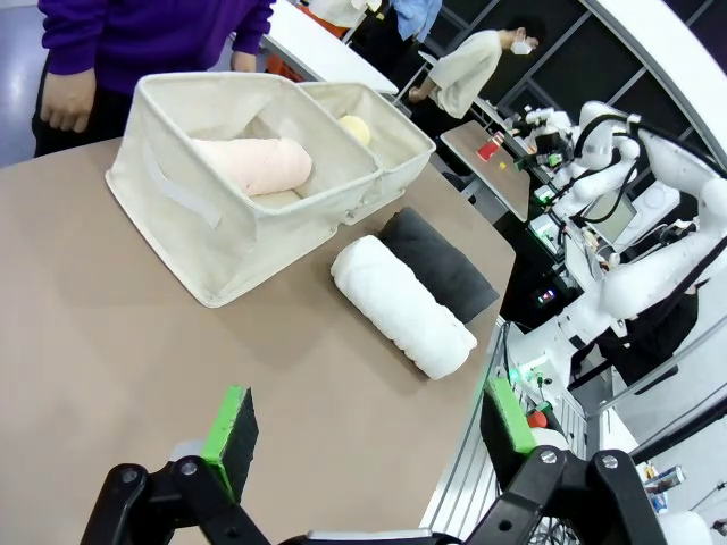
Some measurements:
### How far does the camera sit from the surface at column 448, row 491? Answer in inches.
Looks like 25.0in.

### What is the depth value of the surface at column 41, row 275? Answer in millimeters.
That's 300mm.

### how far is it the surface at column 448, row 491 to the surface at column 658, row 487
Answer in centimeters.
Roughly 76.5cm in a straight line.

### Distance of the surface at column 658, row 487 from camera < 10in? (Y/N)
N.

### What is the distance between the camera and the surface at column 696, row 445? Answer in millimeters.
Around 1755mm.

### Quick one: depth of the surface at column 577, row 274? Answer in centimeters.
Depth: 200.2cm.

